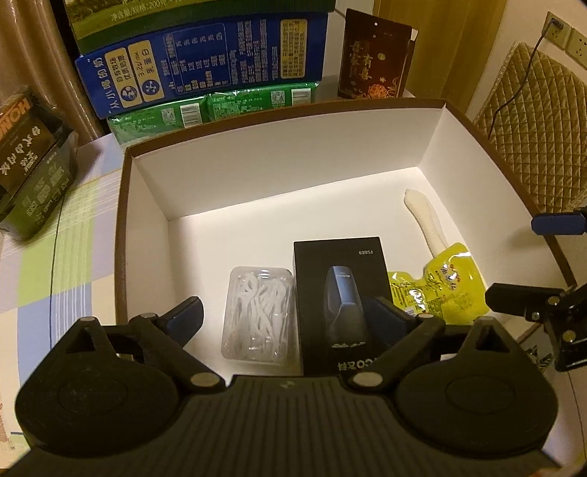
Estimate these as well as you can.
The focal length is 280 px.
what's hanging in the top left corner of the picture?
a brown curtain

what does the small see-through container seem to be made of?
clear plastic

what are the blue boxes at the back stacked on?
green boxes

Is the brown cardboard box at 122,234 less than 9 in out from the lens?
Yes.

